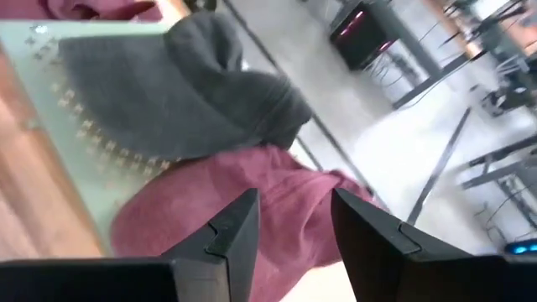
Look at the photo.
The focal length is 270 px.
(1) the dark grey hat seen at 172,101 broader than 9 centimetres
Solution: yes
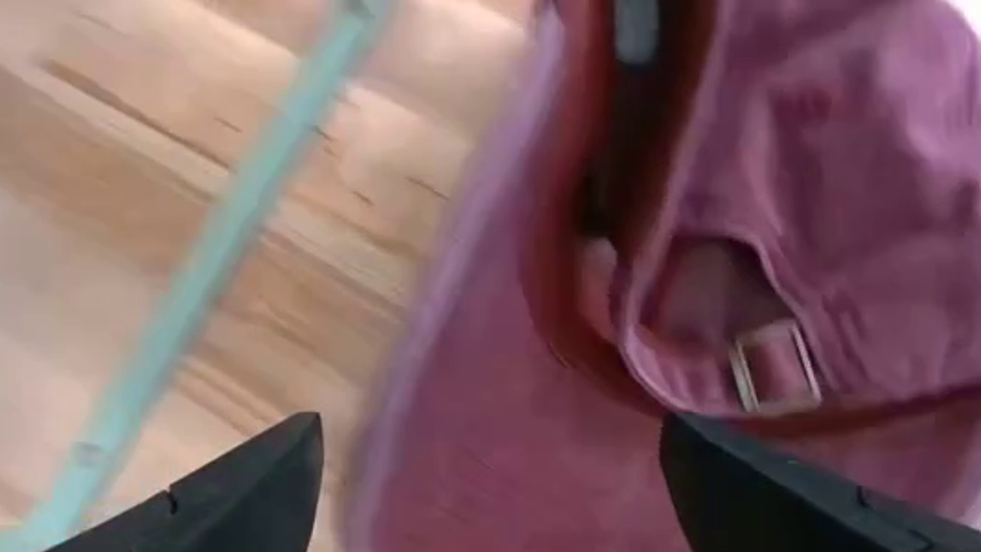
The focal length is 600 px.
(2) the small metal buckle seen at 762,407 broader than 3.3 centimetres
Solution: no
